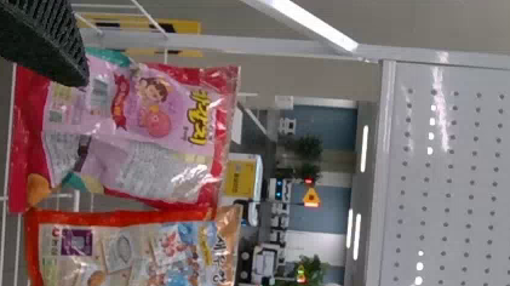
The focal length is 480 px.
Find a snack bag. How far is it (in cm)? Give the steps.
Location: (142, 135)
Endpoints: (14, 129), (228, 138)
Apparent size = sqrt((228 - 14)^2 + (138 - 129)^2) = 214 px
Physical size ≈ 21.0 cm
Distance = focal length * physical size / apparent size = 480 * 21.0 / 214 = 47.1 cm
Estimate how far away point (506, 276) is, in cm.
52.6
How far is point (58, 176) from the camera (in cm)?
43.8
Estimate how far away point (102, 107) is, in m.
0.438
